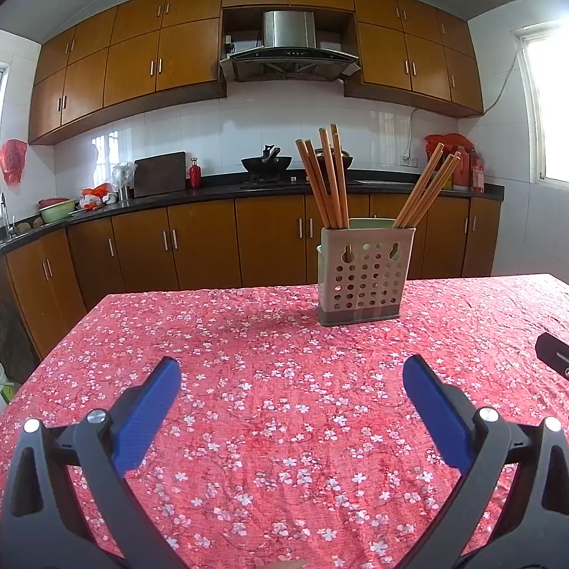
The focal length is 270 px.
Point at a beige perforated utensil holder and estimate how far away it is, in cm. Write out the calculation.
Location: (360, 286)
Opposite edges: (366, 218), (366, 321)
Size in the image = 321 - 218 = 103 px
Physical size ≈ 15.5 cm
Distance = focal length × physical size / size in the image = 270 × 15.5 / 103 = 40.6 cm
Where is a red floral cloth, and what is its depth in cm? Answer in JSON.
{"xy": [292, 444], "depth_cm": 20.9}
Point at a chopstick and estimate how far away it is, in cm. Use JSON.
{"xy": [414, 197], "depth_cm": 30.7}
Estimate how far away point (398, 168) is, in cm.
194.9
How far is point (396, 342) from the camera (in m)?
0.345
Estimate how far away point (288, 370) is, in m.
0.304
